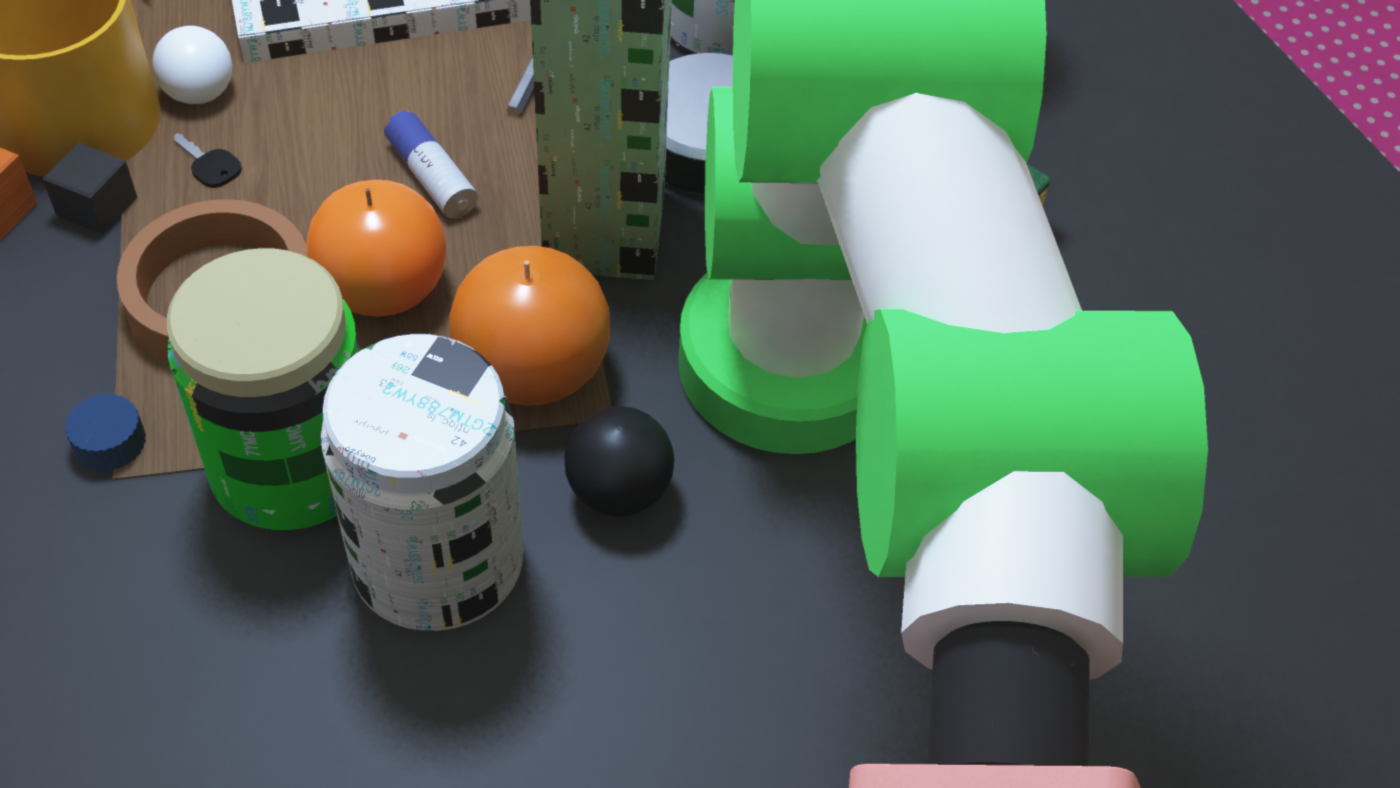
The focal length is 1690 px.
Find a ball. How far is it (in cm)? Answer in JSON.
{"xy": [192, 65], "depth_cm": 92.7}
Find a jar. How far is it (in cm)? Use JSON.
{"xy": [261, 380], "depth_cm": 70.1}
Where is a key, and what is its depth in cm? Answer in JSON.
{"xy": [211, 164], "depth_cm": 92.7}
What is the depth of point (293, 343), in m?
0.710
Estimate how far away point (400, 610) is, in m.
0.746
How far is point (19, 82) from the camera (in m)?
0.865
